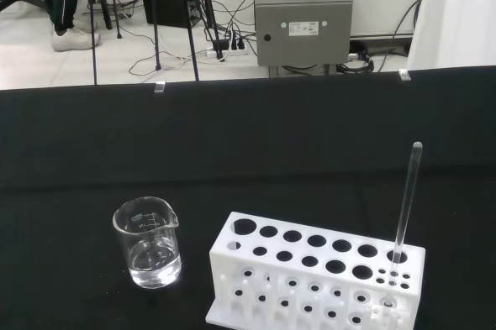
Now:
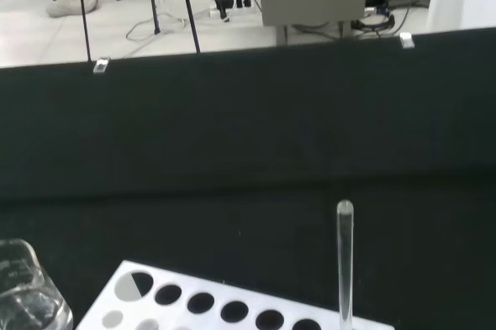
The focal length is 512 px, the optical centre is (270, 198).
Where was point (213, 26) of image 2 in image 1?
[210, 65]
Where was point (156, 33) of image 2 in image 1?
[158, 69]
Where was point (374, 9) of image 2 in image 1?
[356, 55]
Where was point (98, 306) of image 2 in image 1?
[222, 238]
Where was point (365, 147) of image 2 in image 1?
[381, 150]
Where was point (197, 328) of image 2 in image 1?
[294, 250]
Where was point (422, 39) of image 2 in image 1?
[415, 74]
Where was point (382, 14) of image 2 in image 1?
[362, 60]
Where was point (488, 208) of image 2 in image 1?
[476, 192]
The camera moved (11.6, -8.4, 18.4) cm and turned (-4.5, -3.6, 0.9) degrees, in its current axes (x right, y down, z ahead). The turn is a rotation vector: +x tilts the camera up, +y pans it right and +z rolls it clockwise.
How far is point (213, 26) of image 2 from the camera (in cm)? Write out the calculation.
Same point in image 1: (210, 65)
Lens distortion: small
With the camera's turn undone = (210, 65) rotated by (4.5, 3.6, -0.9) degrees = (239, 23)
Disparity in x = 239 - 213 = 26 px
Pixels from centre = 239 - 270 = -31 px
Depth = (focal length * move right - pixels from centre * move ahead) / disparity = (512 * 11.6 - (-31) * 18.4) / 26 = (5939.2 - (-570.4)) / 26 = 6509.6 / 26 = 250.4 cm
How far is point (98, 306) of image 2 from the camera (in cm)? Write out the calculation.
Same point in image 1: (222, 238)
Lens distortion: small
With the camera's turn undone = (222, 238) rotated by (4.5, 3.6, -0.9) degrees = (255, 198)
Disparity in x = 255 - 98 = 157 px
Pixels from centre = 255 - 270 = -15 px
Depth = (focal length * move right - pixels from centre * move ahead) / disparity = (512 * 11.6 - (-15) * 18.4) / 157 = (5939.2 - (-276)) / 157 = 6215.2 / 157 = 39.6 cm
